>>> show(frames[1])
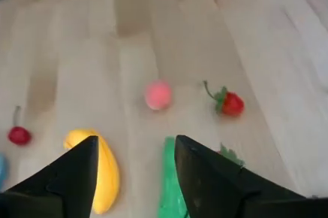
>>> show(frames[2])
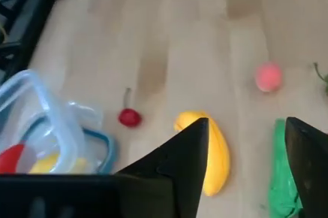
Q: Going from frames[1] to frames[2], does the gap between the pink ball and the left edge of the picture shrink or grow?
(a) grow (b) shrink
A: a
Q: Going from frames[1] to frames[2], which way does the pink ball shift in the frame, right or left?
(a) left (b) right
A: b
